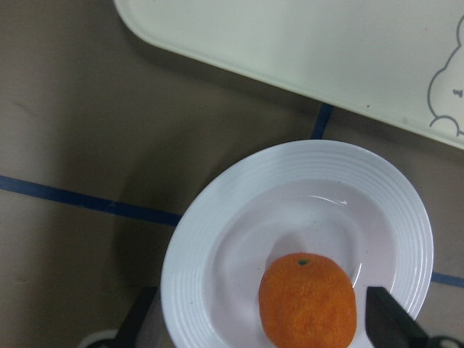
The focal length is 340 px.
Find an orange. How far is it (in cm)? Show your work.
Position in the image: (307, 293)
Edges: (259, 300), (354, 300)
Size in pixels = 354 - 259 = 95 px
True size ≈ 7.3 cm
Depth = focal length · true size / size in pixels = 340 · 7.3 / 95 = 26.1 cm
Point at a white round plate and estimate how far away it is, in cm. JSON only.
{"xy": [329, 199], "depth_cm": 29.1}
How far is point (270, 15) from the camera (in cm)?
26.1
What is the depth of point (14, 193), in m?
0.253
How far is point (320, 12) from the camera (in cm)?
26.7
